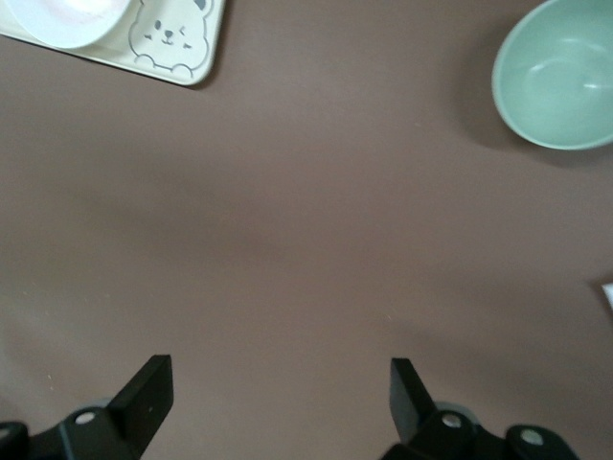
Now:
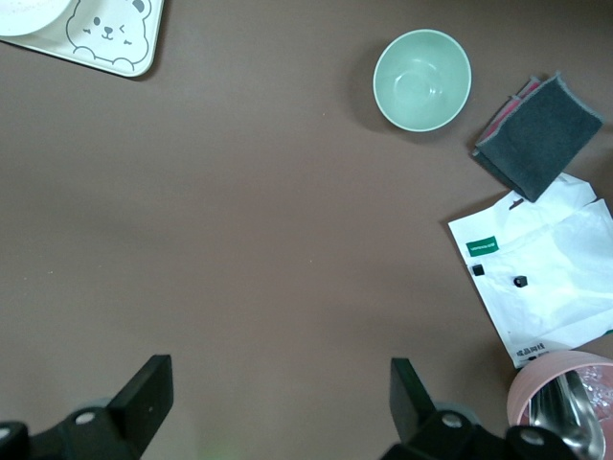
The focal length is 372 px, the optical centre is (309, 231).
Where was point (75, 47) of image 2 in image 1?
[136, 55]
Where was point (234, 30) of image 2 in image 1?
[306, 21]
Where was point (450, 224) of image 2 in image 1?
[606, 287]
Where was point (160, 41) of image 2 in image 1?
[221, 42]
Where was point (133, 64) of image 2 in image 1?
[192, 71]
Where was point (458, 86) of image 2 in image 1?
out of view
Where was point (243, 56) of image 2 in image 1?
[316, 52]
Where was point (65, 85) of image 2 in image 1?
[125, 98]
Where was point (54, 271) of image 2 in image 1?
[108, 296]
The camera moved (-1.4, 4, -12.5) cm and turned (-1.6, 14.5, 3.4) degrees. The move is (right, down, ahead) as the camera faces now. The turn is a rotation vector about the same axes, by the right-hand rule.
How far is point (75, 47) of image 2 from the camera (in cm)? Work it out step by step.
Match in image 1: (136, 55)
Lens distortion: small
Without the rotation = (136, 55) rotated by (1.6, -14.5, -3.4) degrees = (-15, 25)
Shift in x = -15 - 75 = -90 px
Pixels from centre = -15 - 309 = -324 px
Depth = (focal length * move right - pixels from centre * move ahead) / shift = (372 * (-1.4) - (-324) * (-12.5)) / (-90) = (-520.8 - 4050) / (-90) = -4570.8 / (-90) = 50.8 cm
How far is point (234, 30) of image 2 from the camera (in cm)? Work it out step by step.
Match in image 1: (306, 21)
Lens distortion: small
Without the rotation = (306, 21) rotated by (1.6, -14.5, -3.4) degrees = (195, 2)
Shift in x = 195 - 234 = -39 px
Pixels from centre = 195 - 309 = -114 px
Depth = (focal length * move right - pixels from centre * move ahead) / shift = (372 * (-1.4) - (-114) * (-12.5)) / (-39) = (-520.8 - 1425) / (-39) = -1945.8 / (-39) = 49.9 cm
